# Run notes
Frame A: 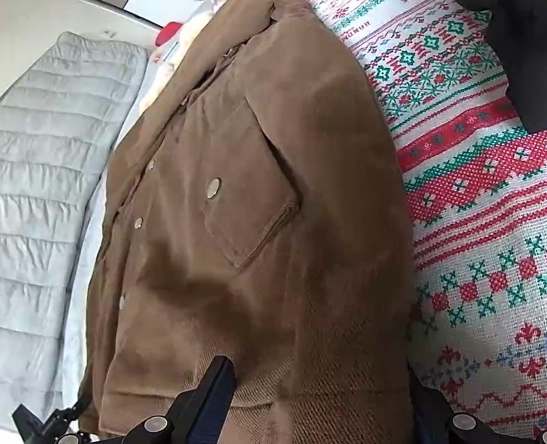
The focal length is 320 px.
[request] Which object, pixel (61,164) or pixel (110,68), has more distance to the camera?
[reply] pixel (110,68)
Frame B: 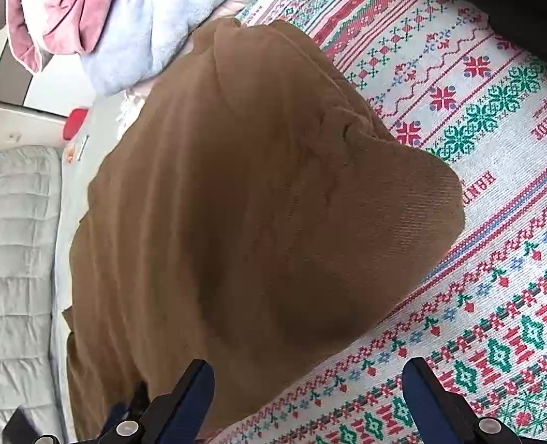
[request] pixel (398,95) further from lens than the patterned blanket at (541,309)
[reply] yes
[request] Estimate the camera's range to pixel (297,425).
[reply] ~0.162 m
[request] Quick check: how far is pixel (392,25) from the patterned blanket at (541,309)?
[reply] ~0.191 m
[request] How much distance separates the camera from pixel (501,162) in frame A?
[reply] ~0.114 m
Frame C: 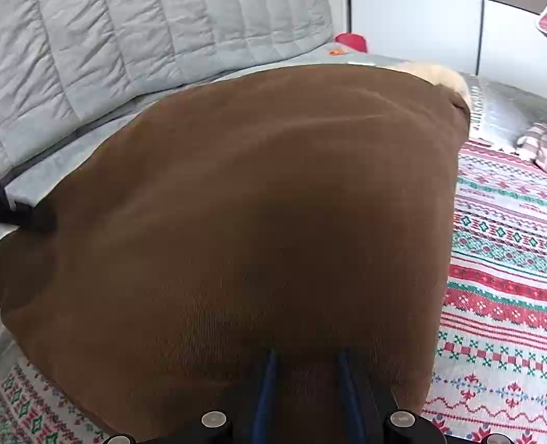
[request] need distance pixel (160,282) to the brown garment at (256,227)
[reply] ~0.047 m
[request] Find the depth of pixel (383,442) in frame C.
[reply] ~0.059 m
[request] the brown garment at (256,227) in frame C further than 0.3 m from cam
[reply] no
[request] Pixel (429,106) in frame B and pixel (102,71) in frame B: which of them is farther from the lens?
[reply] pixel (102,71) in frame B
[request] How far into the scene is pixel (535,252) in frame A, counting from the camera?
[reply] ~0.091 m
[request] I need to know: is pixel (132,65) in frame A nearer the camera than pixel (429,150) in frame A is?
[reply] no
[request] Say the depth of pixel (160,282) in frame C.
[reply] ~0.128 m
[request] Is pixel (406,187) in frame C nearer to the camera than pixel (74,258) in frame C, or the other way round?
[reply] pixel (406,187) in frame C
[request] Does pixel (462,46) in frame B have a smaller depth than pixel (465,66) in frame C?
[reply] yes
